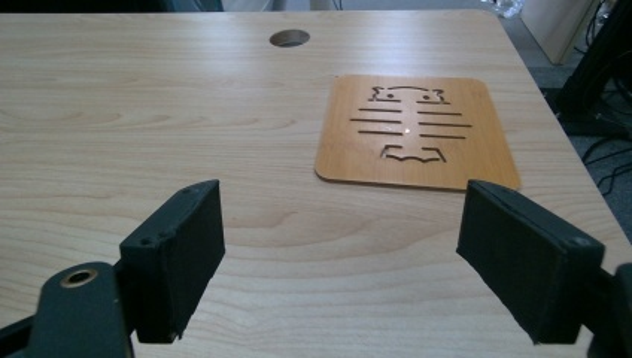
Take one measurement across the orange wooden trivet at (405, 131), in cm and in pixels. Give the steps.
Real size ≈ 13.9 cm
Edges: (323, 130), (503, 134)
Size in the image = √((503 - 323)² + (134 - 130)²) = 180 px
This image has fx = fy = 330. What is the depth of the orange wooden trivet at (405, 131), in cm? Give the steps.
Depth = focal length · real size / size in the image = 330 · 13.9 / 180 = 25.5 cm
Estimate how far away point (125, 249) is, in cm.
6.2
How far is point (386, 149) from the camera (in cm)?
24.7
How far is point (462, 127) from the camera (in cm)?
25.7
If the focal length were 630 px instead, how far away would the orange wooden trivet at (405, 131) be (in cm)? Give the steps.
Depth = focal length · real size / size in the image = 630 · 13.9 / 180 = 48.6 cm
